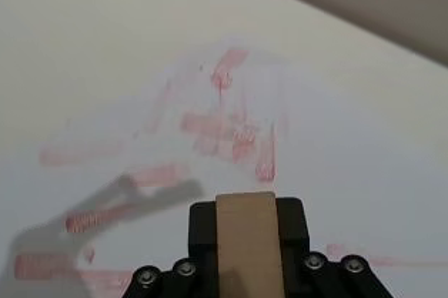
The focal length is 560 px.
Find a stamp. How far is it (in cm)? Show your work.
Pixel: (250, 261)
Edges: (217, 264), (281, 260)
Apparent span = √((281 − 217)² + (264 − 260)²) = 64 px
Actual span ≈ 1.7 cm
Distance from the camera = focal length × actual span ÷ apparent span = 560 × 1.7 ÷ 64 = 14.9 cm
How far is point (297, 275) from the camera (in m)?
0.144
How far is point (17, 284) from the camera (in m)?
0.243
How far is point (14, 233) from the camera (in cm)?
26.2
